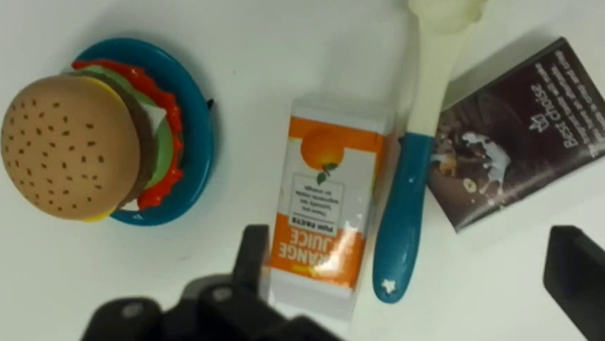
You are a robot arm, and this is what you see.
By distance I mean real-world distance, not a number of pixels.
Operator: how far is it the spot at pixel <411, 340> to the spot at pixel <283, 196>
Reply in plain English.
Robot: About 11.0 cm apart.
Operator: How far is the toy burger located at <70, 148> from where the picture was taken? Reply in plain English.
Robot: It's about 21.3 cm away.
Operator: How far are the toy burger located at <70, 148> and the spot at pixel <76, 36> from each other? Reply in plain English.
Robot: 9.3 cm
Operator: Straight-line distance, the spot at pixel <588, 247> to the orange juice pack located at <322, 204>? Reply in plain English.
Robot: Around 9.6 cm, point to point.
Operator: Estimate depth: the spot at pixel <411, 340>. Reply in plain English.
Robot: It's about 25.8 cm away.
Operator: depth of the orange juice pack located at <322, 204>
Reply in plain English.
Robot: Approximately 20.3 cm.
